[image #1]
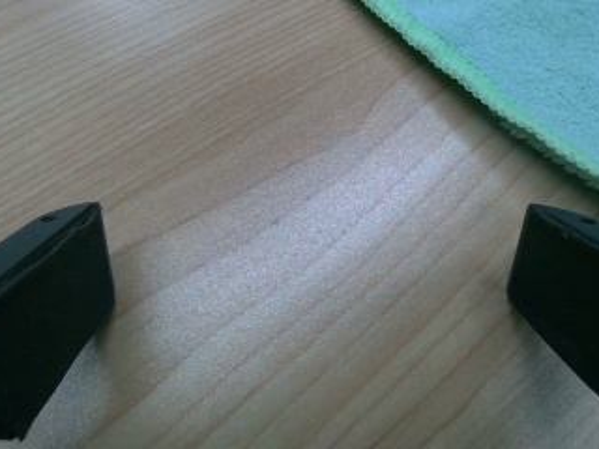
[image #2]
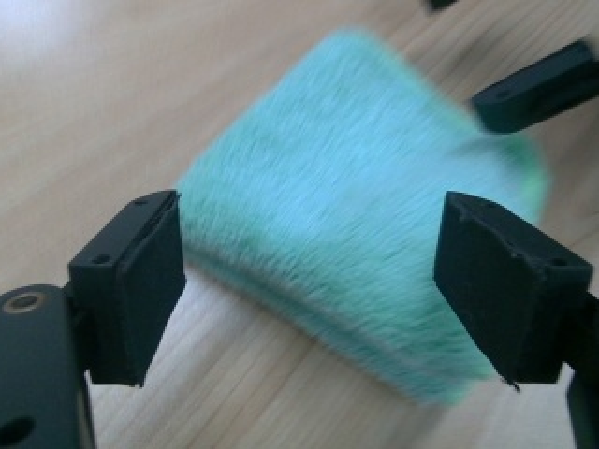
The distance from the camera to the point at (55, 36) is 7.9in.
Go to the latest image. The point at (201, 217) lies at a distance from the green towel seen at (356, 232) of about 2.2in.
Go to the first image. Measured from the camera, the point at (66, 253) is 2.7in away.
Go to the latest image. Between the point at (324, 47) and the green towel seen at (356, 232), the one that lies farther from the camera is the point at (324, 47).
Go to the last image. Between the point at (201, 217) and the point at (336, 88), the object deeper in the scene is the point at (336, 88).
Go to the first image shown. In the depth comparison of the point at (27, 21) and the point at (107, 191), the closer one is the point at (107, 191).
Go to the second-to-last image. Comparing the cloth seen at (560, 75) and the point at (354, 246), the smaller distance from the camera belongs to the point at (354, 246).
